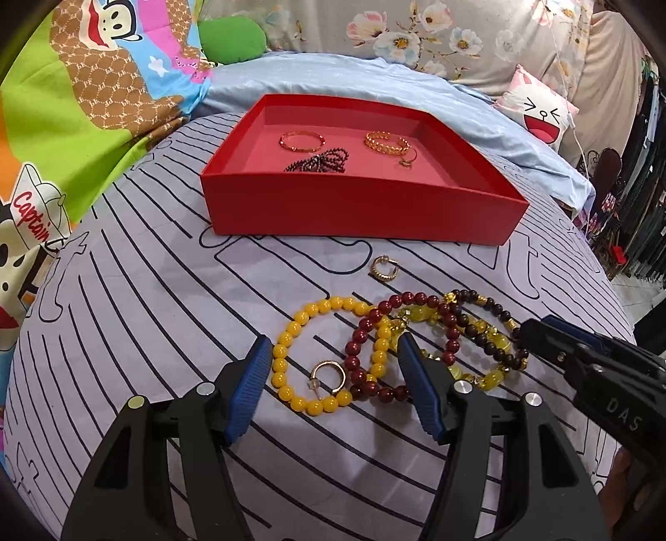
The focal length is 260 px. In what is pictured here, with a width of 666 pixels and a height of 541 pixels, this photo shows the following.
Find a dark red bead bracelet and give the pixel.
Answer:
(362, 337)

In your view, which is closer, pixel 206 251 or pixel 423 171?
pixel 206 251

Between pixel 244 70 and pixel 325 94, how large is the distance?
0.343 metres

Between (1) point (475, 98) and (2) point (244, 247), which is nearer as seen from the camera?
(2) point (244, 247)

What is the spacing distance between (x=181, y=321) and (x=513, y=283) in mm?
238

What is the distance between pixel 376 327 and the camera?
0.135 meters

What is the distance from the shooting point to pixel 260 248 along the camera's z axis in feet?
0.538

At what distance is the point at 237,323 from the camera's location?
12.9cm

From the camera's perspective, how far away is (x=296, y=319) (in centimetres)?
13.3

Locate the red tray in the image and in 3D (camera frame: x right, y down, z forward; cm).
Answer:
(362, 207), at (1.8, -3.9, 15.5)

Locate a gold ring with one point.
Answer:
(328, 376)

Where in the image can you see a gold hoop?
(384,268)

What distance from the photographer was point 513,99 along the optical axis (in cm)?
74.9

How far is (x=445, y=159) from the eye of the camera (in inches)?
10.86

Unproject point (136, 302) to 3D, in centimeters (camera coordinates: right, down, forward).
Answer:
(-12.2, 2.0, 12.4)

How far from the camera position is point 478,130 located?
0.447 m

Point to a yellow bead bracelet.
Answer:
(288, 339)

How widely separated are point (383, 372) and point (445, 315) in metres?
0.048

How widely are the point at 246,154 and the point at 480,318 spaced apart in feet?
0.824

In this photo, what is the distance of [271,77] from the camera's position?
0.434 metres

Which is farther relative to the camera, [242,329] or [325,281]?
[325,281]

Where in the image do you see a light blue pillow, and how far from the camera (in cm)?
[354,79], 50.5 cm

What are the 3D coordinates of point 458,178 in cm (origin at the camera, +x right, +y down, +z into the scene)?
(14.2, -10.5, 25.4)
